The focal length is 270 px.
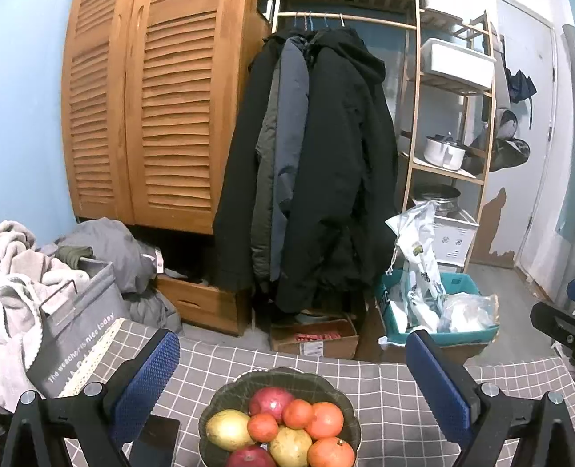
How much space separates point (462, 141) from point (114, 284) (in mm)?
1287

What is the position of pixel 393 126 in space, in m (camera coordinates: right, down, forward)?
(0.394, -0.409, 0.918)

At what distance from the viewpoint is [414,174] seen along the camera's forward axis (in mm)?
1038

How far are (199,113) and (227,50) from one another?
0.192 meters

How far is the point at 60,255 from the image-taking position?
540 millimetres

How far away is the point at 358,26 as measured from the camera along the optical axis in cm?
85.7

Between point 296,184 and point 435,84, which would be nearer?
point 296,184

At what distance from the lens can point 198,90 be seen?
63.8 cm

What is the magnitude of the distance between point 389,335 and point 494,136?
2.578 ft

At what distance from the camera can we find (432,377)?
0.076 metres

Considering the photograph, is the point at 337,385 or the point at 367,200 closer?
the point at 337,385

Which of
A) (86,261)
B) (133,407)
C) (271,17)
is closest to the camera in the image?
(133,407)

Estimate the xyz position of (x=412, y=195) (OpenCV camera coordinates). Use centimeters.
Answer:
(46.2, -14.6, 93.7)

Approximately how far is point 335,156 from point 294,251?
0.238 meters

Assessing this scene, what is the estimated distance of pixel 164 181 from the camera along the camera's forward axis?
77.2 cm

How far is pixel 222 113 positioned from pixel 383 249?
55.5 cm

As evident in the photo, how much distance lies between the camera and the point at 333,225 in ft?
2.052

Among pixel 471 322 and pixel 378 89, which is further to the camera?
pixel 378 89

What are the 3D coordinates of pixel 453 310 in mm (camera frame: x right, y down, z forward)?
(464, 208, 636)

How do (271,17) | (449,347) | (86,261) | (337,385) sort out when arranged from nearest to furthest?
(337,385)
(86,261)
(449,347)
(271,17)

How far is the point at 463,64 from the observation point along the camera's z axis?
1.890ft

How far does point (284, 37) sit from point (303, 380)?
0.805 meters

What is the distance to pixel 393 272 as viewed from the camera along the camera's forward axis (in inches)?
31.40
